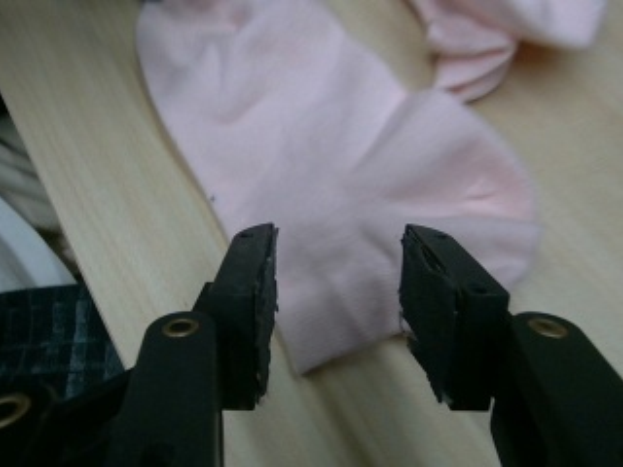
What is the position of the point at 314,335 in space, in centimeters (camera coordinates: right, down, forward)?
(0.1, 3.1, 12.7)

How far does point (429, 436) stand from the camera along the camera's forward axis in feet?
0.388

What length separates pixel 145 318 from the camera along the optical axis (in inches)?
5.24

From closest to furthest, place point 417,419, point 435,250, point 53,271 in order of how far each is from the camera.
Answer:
point 435,250 < point 417,419 < point 53,271

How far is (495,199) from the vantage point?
140 millimetres

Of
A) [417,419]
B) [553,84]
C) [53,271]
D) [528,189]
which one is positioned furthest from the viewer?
[53,271]

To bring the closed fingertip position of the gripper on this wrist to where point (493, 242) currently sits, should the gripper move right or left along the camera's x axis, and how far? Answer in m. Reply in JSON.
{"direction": "right", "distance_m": 0.043}

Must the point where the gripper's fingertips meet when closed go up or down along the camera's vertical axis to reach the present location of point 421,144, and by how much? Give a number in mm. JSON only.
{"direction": "up", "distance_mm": 35}

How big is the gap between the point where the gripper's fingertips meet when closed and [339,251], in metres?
0.018

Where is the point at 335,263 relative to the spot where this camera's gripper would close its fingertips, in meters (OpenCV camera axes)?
(0.001, 0.003, 0.019)

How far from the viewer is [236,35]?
169 millimetres

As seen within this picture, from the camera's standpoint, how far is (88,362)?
15.4cm

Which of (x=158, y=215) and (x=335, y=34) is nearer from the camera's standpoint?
(x=158, y=215)

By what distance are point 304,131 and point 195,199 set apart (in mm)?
45

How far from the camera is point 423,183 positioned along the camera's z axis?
0.446ft

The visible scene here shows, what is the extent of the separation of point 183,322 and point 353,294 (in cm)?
6.7

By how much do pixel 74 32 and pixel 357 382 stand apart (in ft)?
0.600

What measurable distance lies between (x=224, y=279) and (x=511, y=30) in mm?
129

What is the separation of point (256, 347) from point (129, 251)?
0.284 ft

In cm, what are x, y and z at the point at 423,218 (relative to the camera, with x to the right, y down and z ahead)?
(3.3, -0.4, 12.5)

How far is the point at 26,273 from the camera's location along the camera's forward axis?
19.2 centimetres

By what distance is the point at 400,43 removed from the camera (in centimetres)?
17.1

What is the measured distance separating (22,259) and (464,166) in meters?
0.197

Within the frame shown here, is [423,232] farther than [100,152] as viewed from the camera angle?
No

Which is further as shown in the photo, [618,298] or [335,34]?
[335,34]

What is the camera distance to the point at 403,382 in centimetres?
12.4

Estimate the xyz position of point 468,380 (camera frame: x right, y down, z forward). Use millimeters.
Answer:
(26, 24, 70)
